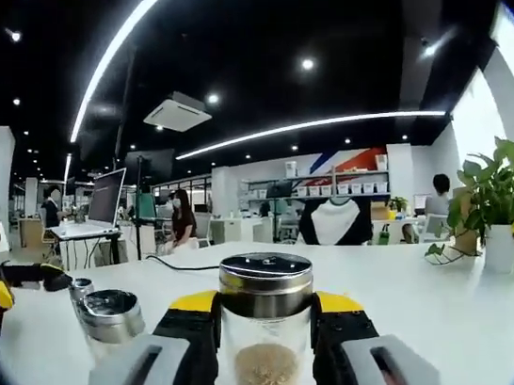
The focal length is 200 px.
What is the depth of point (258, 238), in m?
3.96
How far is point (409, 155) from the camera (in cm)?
385.8
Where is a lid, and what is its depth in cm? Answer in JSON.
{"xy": [261, 274], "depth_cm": 9.1}
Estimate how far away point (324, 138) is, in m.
5.00
